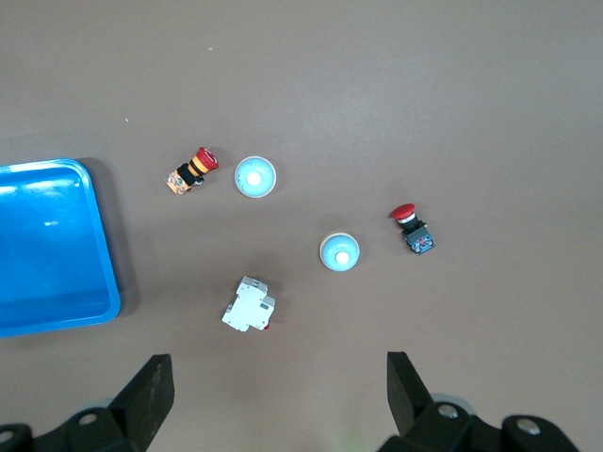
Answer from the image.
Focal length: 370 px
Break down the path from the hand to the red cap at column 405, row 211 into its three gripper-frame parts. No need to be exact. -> right by 172 mm, then up by 38 mm, then forward by 406 mm
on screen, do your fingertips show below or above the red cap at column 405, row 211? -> below
